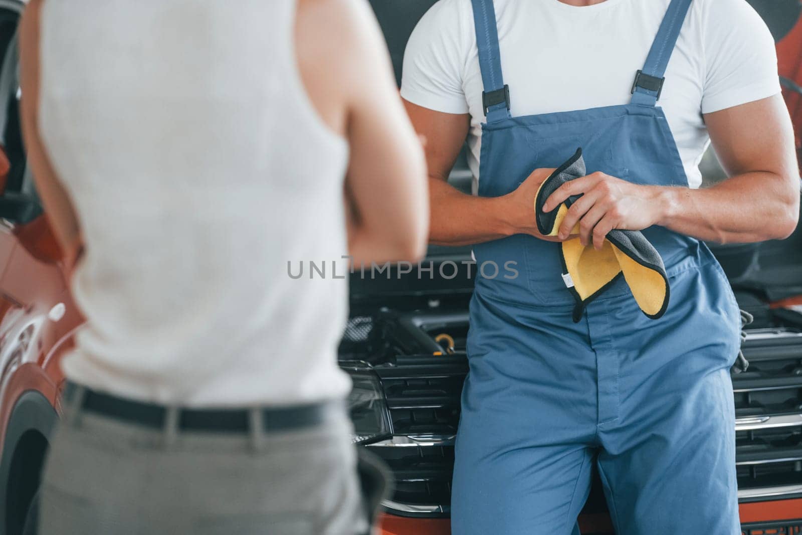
Prompt: Between the car grille at (422, 428) and the black belt at (203, 416), what's the distance?
Response: 0.8 m

Prompt: Which object lies further away from the lens, the black belt or the car grille at (422, 428)?
Response: the car grille

